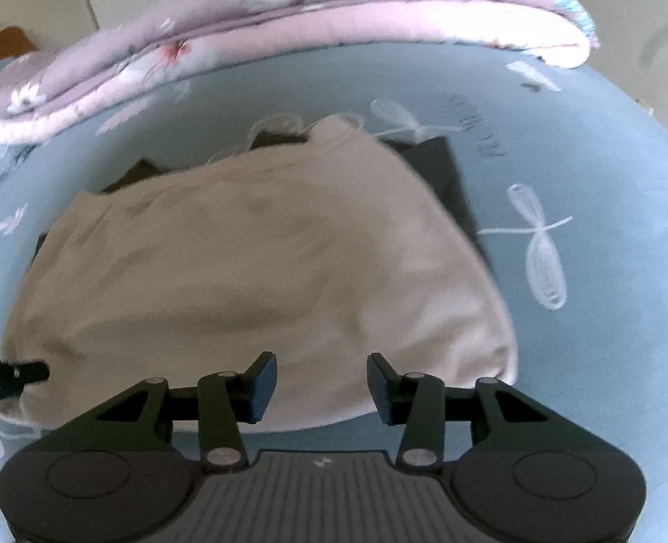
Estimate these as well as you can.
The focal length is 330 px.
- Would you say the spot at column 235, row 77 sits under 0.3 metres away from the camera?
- No.
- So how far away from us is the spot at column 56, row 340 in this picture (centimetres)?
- Approximately 20.2 centimetres.
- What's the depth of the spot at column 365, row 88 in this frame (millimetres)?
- Approximately 400 millimetres.
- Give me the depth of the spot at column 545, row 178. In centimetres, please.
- Approximately 26.1 centimetres.
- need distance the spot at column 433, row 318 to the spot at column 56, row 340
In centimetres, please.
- Approximately 29.3 centimetres.
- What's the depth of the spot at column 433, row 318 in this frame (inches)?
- Approximately 7.1 inches.
